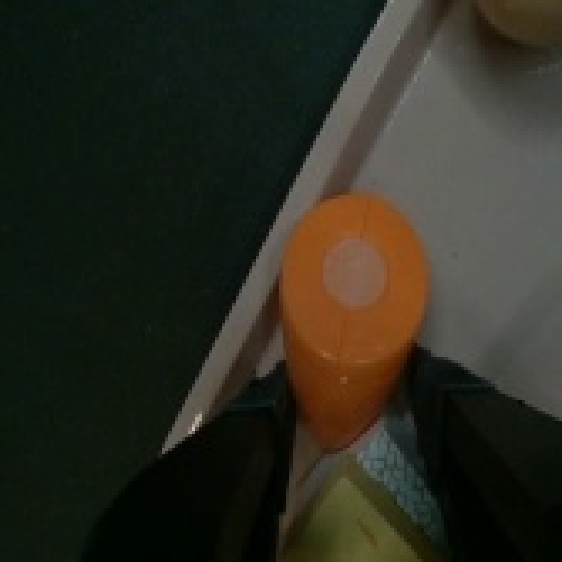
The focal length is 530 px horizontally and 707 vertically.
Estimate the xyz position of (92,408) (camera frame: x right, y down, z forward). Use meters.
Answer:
(-0.064, 0.033, 0.183)

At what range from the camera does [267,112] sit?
162mm

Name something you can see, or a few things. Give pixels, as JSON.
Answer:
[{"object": "carrot", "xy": [351, 301]}]

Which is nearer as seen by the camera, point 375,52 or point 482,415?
point 482,415

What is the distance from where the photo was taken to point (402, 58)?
5.76 inches

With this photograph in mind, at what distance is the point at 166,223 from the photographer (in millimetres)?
171

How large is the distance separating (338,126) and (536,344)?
77mm

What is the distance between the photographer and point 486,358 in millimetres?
157

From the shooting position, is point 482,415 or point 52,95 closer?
point 482,415

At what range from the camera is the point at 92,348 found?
0.18 meters

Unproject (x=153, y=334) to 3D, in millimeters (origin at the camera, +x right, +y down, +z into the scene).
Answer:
(-42, 13, 176)

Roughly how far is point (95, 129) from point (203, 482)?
115 millimetres

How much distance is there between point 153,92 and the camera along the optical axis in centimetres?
16.8

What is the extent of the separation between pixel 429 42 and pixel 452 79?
1.0cm

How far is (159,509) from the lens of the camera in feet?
0.26

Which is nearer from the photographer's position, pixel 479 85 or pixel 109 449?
pixel 479 85

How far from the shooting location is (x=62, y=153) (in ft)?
0.57

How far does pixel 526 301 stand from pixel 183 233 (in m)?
0.11
